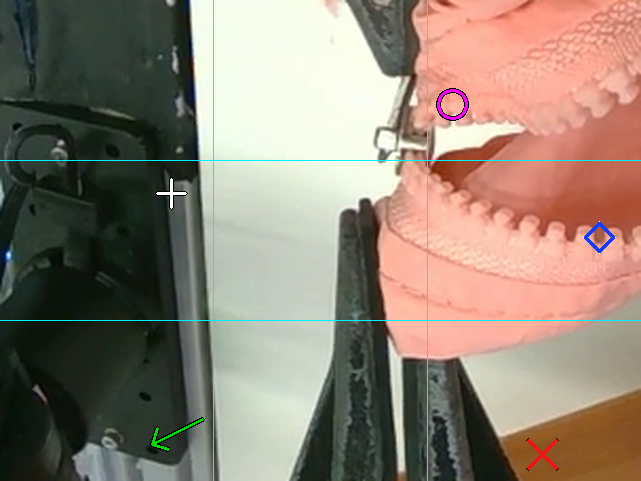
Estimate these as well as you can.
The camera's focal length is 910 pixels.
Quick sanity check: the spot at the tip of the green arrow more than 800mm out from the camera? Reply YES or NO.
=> NO
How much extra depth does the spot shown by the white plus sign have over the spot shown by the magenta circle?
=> Roughly 265mm farther from the camera.
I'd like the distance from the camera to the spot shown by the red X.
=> Depth: 366mm.
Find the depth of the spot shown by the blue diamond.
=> I'd estimate 110mm.
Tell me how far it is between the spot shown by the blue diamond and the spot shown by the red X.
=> Around 276mm, point to point.
